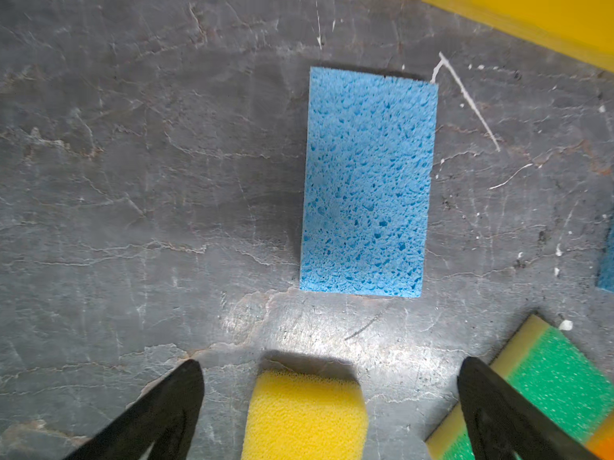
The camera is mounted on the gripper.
Jaw opening for the blue sponge at x=370, y=137? A rough figure will do. Say it as you would aloud. Seven centimetres
Distance of the yellow sponge at x=307, y=413 relative to the blue sponge at x=370, y=137? A rough figure will do. Say it as you would aloud. Fifteen centimetres
